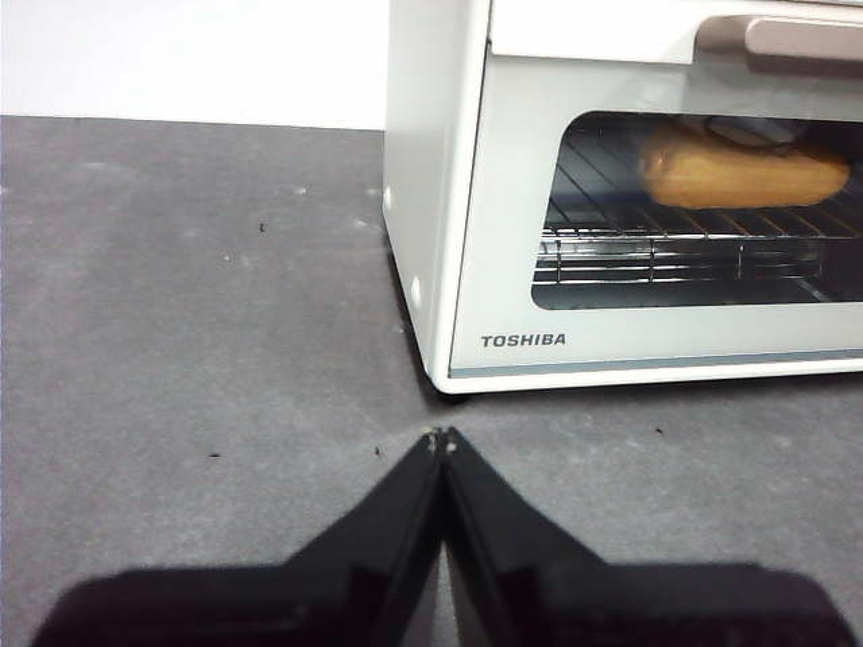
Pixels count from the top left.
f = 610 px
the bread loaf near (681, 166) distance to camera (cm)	31.1
